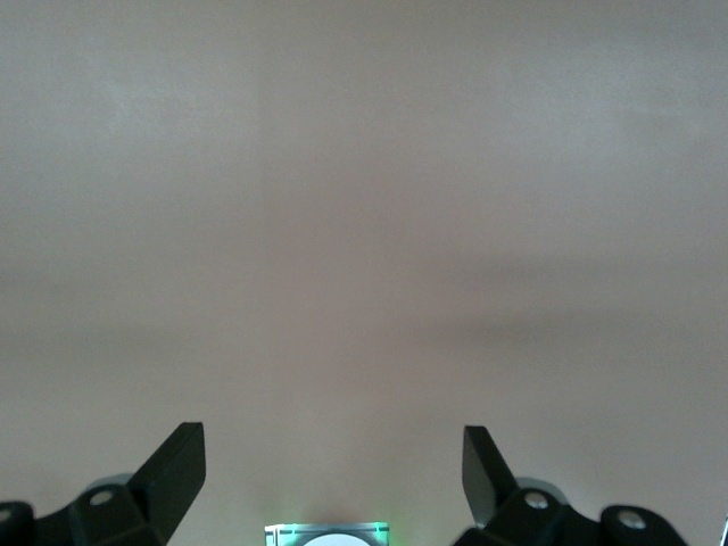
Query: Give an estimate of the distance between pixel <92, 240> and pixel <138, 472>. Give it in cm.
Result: 54.4
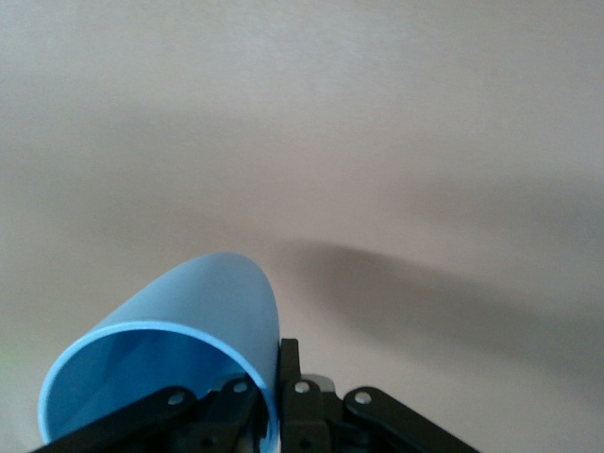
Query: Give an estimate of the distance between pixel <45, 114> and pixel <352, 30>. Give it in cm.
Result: 29.6
